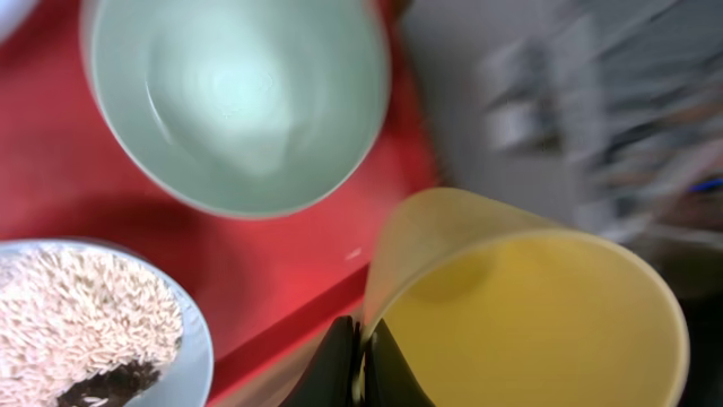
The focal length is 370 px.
Query: Depth to pixel column 270, row 45, please. Roughly is fine. Answer in a sentence.
Result: Pixel column 270, row 45 is at a depth of 189 mm.
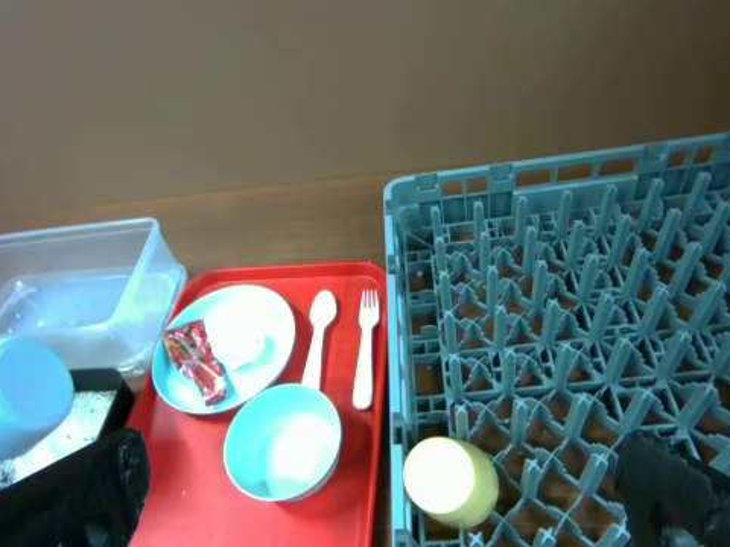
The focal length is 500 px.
Query: Depth to pixel column 210, row 208, please. Roughly is fine. Answer in a sentence.
Result: Pixel column 210, row 208 is at a depth of 842 mm.
